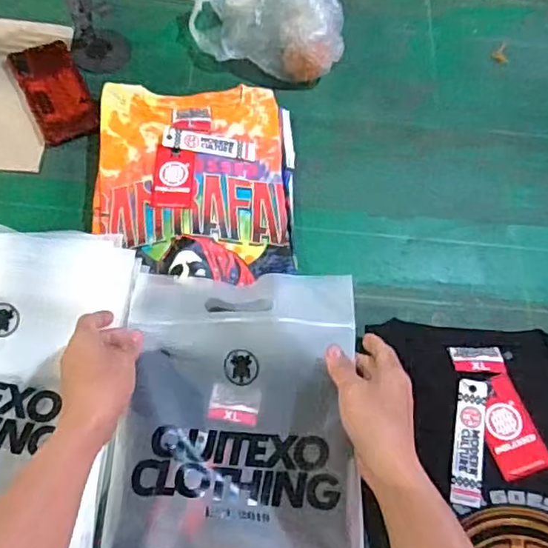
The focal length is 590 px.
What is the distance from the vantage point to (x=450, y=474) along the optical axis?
1.844 feet

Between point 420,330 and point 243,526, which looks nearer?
point 243,526

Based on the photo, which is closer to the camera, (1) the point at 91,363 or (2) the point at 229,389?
(1) the point at 91,363

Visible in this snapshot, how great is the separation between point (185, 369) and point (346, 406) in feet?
0.58

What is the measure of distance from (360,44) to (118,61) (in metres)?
0.36

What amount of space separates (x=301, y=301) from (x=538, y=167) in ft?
1.41

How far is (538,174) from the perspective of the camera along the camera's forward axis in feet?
2.72

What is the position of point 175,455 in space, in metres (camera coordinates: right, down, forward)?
(-0.093, 0.172, 0.553)

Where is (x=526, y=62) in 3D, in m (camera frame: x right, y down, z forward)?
(0.379, -0.319, 0.916)

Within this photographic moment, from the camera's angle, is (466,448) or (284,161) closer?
(466,448)

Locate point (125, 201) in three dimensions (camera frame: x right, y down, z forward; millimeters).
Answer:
(-176, -86, 685)

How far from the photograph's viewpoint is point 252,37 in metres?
0.82

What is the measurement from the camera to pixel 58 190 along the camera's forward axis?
2.354ft

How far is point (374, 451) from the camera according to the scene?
0.49 m

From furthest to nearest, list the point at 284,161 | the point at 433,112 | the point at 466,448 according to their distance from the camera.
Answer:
the point at 433,112
the point at 284,161
the point at 466,448

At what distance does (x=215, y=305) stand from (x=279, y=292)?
6.9 centimetres

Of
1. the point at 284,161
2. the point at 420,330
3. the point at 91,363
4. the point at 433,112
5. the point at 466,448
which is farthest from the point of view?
the point at 433,112

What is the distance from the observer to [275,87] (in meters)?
0.82

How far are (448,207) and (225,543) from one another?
18.81 inches

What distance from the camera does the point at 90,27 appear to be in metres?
0.81

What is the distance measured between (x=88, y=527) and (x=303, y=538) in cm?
19.9

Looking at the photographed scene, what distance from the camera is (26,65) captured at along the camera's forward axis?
0.78 m

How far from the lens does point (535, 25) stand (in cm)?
95.5
